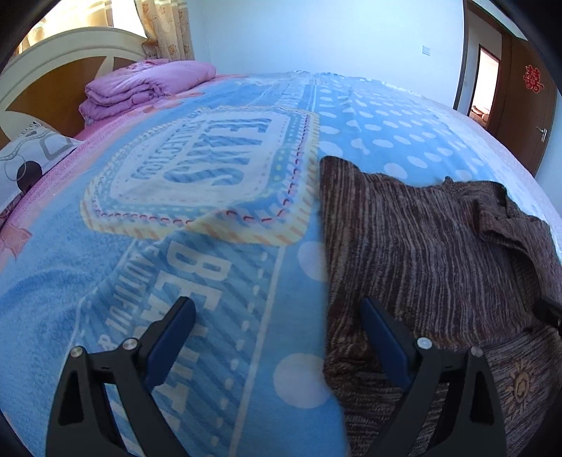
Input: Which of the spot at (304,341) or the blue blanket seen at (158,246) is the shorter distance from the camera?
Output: spot at (304,341)
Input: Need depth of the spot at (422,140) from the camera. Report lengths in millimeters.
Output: 276
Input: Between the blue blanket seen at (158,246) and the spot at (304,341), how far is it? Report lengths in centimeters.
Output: 10.7
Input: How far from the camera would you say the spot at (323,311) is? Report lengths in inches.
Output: 4.2
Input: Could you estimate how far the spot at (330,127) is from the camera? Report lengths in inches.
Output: 10.5
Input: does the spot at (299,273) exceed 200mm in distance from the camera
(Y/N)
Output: N
